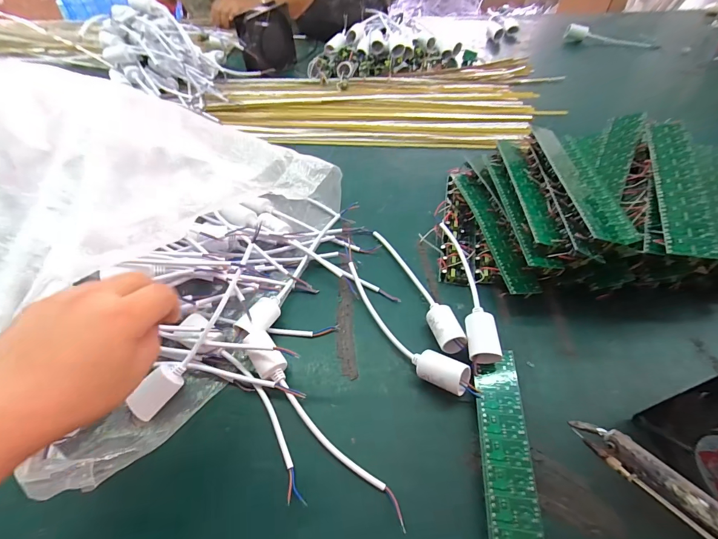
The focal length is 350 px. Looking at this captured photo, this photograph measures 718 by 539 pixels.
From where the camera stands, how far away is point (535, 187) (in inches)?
16.13

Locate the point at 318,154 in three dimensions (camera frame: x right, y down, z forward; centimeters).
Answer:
(-6.5, -18.3, 55.3)

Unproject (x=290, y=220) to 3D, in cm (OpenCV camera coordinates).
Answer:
(-9.2, -6.7, 46.8)

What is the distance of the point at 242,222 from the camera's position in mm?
432

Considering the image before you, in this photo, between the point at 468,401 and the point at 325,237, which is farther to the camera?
the point at 325,237

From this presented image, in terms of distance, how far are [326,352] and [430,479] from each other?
5.87 inches

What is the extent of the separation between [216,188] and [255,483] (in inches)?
12.68

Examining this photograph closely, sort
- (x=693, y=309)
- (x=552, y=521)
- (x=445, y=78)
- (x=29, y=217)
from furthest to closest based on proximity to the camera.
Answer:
(x=445, y=78), (x=693, y=309), (x=29, y=217), (x=552, y=521)

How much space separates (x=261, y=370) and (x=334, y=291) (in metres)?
0.124

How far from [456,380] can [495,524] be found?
4.15 inches

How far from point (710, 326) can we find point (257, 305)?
0.487 meters

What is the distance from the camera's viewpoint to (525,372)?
1.147ft

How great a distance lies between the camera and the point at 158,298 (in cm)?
23.9

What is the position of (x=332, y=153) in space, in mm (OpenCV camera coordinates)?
(-43, -187, 559)

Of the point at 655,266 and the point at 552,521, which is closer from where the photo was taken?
the point at 552,521

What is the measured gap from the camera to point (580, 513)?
0.890ft

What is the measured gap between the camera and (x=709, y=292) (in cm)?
37.7

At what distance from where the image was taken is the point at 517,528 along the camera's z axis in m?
0.258

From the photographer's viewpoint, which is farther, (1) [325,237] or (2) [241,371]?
(1) [325,237]

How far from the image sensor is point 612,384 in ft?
1.091

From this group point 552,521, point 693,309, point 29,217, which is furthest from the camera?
point 693,309

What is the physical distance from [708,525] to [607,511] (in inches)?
4.63

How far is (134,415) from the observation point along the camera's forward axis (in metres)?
0.317
